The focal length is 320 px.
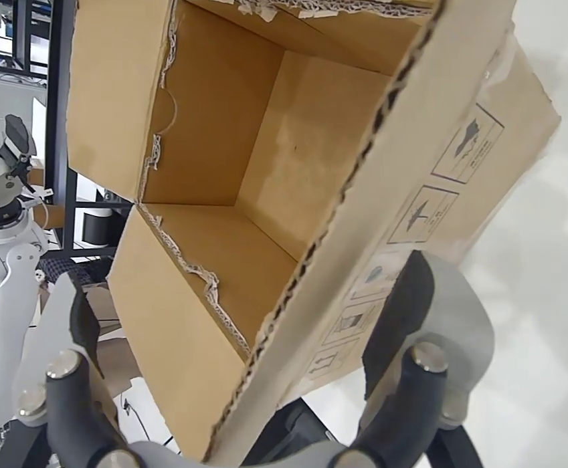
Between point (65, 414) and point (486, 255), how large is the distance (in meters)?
0.297

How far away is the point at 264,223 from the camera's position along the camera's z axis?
0.436 meters

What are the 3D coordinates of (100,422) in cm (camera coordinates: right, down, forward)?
(-3.9, 4.1, 6.5)

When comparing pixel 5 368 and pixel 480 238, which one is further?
pixel 5 368

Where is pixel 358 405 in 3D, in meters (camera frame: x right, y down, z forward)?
(0.083, 0.193, 0.361)

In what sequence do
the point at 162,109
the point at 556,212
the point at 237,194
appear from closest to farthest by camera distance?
the point at 556,212
the point at 162,109
the point at 237,194

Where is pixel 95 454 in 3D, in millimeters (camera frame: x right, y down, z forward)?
(-37, 44, 59)

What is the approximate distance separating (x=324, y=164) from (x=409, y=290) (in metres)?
0.284

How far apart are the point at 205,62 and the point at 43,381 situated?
0.341 m

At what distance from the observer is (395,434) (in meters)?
0.067

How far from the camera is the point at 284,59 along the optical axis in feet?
1.290

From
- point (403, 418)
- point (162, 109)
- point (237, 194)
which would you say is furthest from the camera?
point (237, 194)

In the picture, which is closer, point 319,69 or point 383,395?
point 383,395

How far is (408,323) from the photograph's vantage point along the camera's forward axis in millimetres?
87

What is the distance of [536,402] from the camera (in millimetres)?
248

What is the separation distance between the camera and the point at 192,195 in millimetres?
417

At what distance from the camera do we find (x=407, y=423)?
0.068 meters

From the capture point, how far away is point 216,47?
33.5 centimetres

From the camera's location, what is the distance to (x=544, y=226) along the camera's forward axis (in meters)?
0.243

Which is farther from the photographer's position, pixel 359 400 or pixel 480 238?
pixel 359 400

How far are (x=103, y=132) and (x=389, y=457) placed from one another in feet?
1.356

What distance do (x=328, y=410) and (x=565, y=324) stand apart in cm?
26.4

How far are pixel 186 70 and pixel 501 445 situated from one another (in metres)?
0.447
